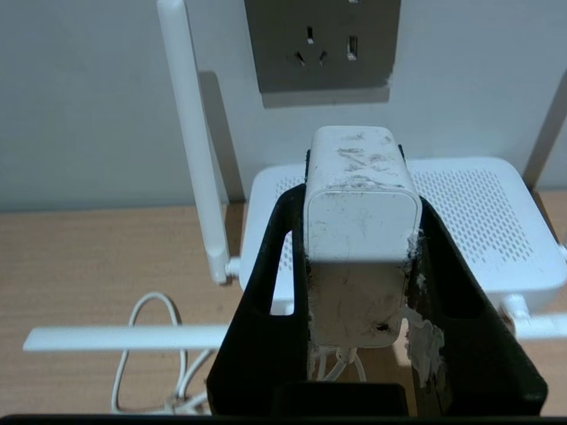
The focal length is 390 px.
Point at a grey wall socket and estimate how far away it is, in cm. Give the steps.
Pixel: (321, 43)
Endpoints: (252, 46), (395, 46)
Apparent span = 395 - 252 = 143 px
Physical span ≈ 8.6 cm
Depth = focal length * physical span / apparent span = 390 * 8.6 / 143 = 23.5 cm
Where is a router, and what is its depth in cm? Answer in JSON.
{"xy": [472, 219], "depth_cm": 24.7}
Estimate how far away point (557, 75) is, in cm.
25.5
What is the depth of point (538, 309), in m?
0.235
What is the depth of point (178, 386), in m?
0.216
